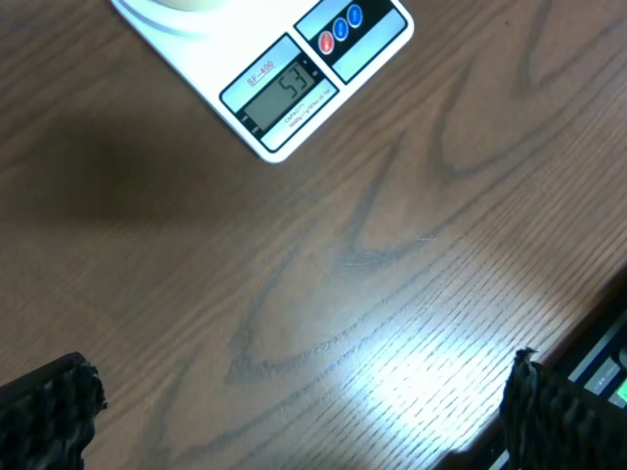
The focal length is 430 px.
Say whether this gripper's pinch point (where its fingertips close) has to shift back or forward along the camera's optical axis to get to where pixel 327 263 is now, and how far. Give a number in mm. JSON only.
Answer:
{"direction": "forward", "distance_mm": 218}

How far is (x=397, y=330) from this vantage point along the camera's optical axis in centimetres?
31.5

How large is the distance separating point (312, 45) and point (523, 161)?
0.600 feet

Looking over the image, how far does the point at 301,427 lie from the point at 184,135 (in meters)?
0.23

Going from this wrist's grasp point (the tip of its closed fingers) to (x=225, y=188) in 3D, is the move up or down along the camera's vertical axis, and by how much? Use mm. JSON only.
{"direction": "up", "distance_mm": 68}

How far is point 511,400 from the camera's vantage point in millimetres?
95

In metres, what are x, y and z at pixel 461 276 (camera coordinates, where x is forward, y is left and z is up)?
(0.321, -0.111, -0.031)

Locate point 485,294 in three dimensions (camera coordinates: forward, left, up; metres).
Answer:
(0.322, -0.129, -0.045)

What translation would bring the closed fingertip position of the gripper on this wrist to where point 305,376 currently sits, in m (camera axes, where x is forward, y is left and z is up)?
(0.212, 0.004, -0.069)

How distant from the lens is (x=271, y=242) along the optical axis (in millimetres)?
310

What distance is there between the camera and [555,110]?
1.100ft

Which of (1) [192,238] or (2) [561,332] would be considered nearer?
(1) [192,238]

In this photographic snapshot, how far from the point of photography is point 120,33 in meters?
0.31

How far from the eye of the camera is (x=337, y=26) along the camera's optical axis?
303mm

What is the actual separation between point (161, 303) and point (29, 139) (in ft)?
0.50

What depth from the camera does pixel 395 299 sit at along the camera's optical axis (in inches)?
12.43

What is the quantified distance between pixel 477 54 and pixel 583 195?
13.8cm

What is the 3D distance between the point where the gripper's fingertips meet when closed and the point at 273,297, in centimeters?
21.5

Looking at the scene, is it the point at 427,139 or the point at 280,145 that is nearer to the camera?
the point at 280,145

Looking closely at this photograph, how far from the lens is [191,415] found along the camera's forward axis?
0.979 feet

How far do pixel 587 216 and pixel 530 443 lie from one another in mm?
304

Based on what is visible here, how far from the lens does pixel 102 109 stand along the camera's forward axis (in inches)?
11.95

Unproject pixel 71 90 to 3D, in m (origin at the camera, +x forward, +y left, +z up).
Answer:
(0.302, 0.176, 0.105)

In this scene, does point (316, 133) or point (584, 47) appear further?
point (584, 47)

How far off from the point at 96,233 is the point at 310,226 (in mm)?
154
